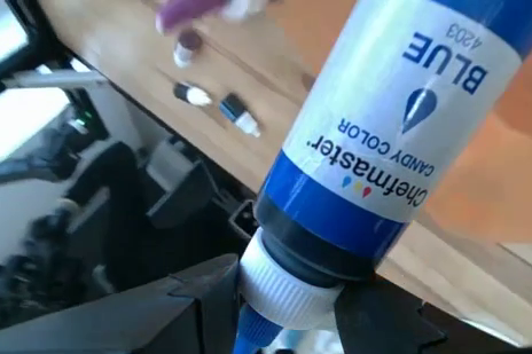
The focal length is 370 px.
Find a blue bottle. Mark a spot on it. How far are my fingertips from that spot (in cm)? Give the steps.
Where the fingertips would meet: at (291, 270), depth ≈ 10.9 cm
Blue bottle: at (397, 127), depth ≈ 6.8 cm
Forward = object depth - fingertip depth = 6.8 - 10.9 = -4.1 cm
Right of the fingertips ≈ 1.5 cm
Down from the fingertips ≈ -3.3 cm
Straight-line distance = √(forward² + right² + down²) = √((-4.1)² + 1.5² + (-3.3)²) = 5.5 cm
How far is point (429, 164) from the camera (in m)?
0.071
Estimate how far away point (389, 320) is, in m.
0.069
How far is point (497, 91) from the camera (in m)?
0.067
